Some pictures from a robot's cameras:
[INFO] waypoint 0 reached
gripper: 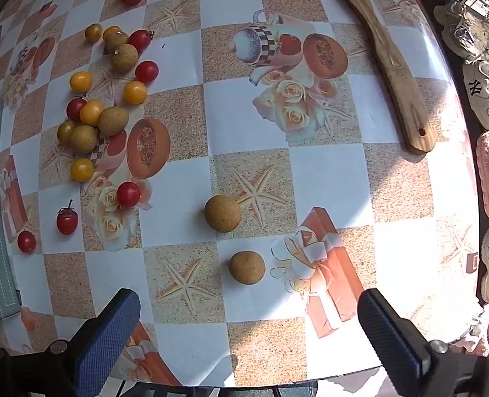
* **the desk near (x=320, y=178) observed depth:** 19.5 cm.
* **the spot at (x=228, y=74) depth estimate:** 20.5 cm.
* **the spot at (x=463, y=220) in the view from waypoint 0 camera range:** 17.7 cm.
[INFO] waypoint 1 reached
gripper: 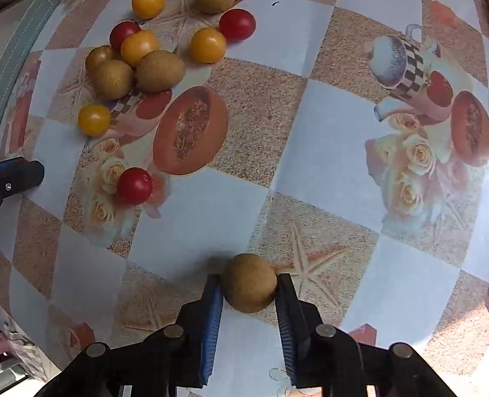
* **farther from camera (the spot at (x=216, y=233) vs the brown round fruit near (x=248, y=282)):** The spot at (x=216, y=233).
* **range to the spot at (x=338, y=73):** 12.7 cm.
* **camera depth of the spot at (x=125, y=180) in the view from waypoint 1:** 12.4 cm.
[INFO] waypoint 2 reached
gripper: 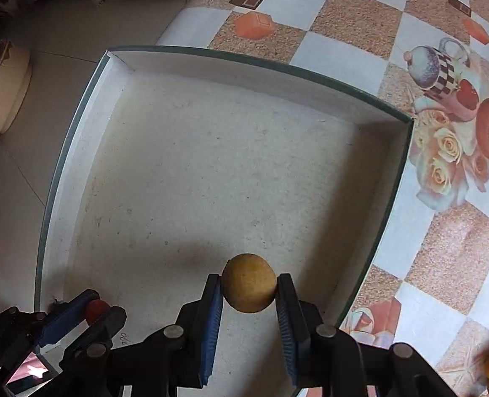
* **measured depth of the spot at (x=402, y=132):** 11.5 cm.
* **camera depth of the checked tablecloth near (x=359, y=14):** 15.1 cm.
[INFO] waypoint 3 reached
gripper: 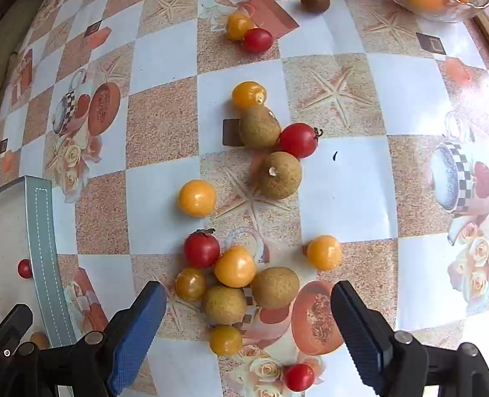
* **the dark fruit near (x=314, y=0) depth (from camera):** 14.9 cm.
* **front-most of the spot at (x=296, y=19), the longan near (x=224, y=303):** The longan near (x=224, y=303).
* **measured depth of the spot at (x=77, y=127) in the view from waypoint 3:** 20.7 cm.
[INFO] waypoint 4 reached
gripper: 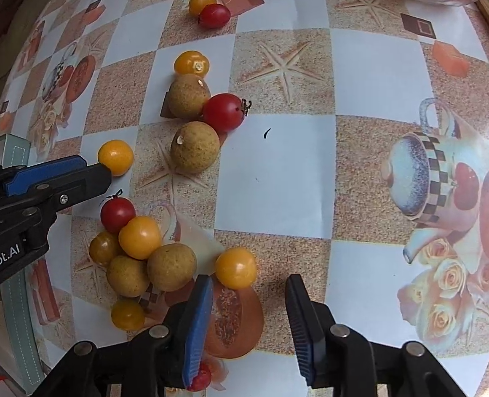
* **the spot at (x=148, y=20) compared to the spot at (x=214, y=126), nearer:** The spot at (x=214, y=126).
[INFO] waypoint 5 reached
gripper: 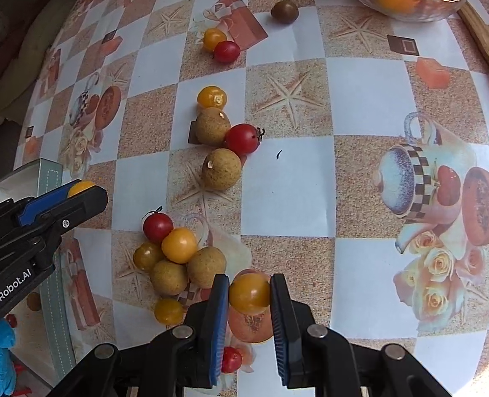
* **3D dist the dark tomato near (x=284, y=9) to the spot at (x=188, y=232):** 19.0 cm.
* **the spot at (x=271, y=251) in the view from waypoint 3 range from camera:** 15.9 cm.
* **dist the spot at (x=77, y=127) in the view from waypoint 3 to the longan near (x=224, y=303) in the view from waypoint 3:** 21.0 cm.
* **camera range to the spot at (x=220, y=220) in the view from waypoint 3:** 16.8 cm.
